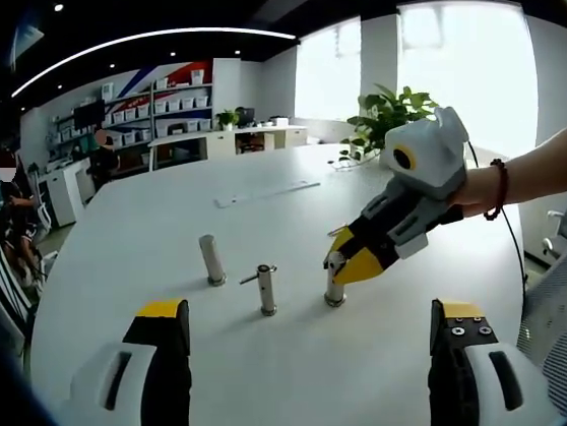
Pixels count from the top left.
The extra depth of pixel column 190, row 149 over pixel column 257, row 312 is 3.964m.
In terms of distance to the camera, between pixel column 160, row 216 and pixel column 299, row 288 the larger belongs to pixel column 160, row 216.
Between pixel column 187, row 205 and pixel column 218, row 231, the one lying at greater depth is pixel column 187, row 205.
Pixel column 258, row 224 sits 0.405m from the camera.
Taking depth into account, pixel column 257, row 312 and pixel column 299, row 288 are 0.062m apart.
